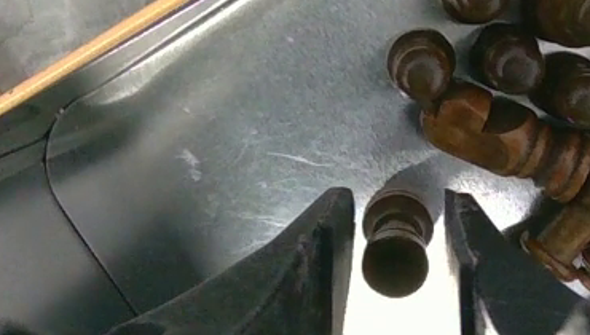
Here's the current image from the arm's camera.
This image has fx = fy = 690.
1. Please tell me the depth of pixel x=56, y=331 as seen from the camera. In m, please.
I'd estimate 0.165 m.
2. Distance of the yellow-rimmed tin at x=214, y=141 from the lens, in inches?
It's roughly 6.9 in from the lens.
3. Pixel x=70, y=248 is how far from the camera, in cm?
Maybe 18.5 cm.
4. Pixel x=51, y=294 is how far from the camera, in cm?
17.3 cm from the camera.
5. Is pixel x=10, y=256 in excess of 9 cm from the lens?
yep
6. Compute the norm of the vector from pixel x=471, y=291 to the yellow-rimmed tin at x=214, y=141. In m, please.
approx 0.097 m
